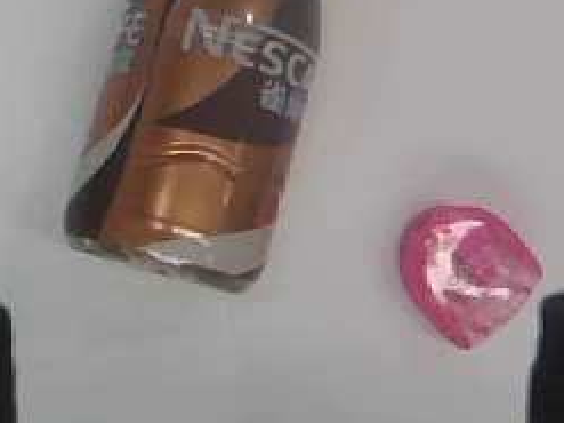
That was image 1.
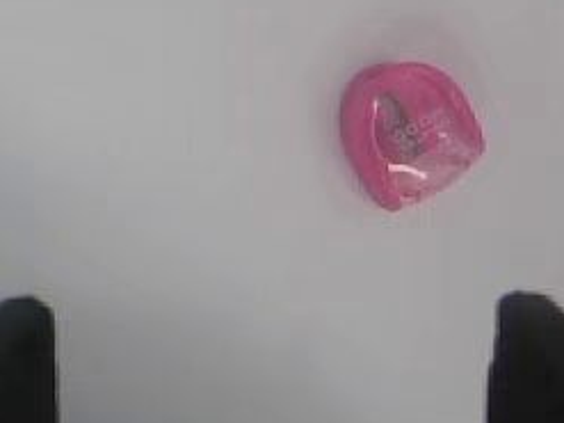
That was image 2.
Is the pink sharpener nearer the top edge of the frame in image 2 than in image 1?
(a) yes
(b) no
(a) yes
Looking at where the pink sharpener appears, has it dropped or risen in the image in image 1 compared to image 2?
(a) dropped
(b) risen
(a) dropped
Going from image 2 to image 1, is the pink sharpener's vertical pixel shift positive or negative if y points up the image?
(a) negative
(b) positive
(a) negative
